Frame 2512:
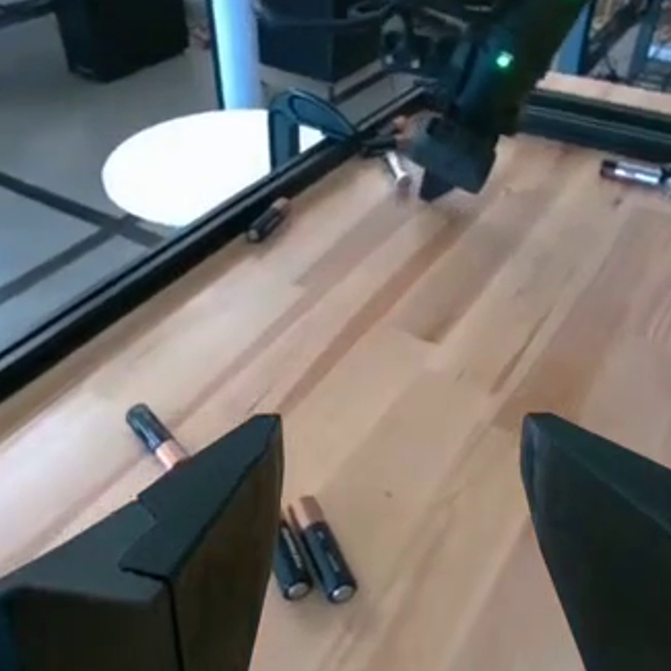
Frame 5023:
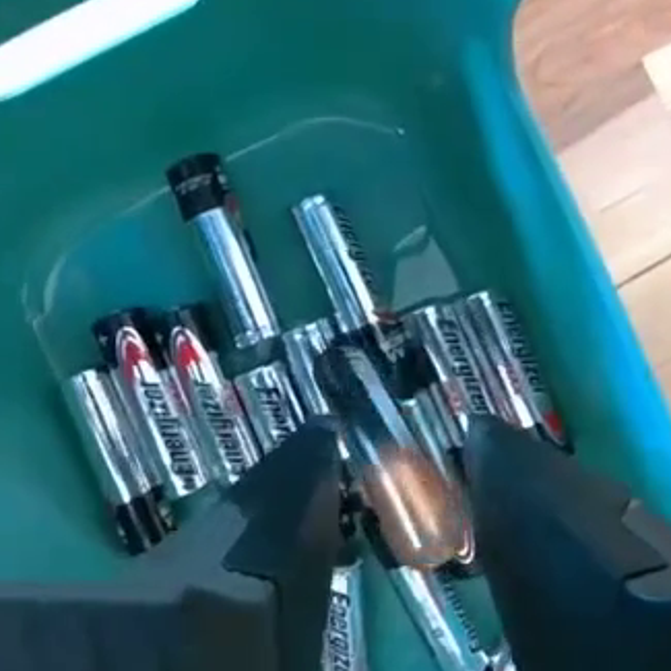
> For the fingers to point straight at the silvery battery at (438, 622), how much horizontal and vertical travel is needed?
1.2 cm to the right; 7.3 cm down
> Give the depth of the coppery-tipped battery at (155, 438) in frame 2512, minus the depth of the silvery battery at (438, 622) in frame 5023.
16.7 cm
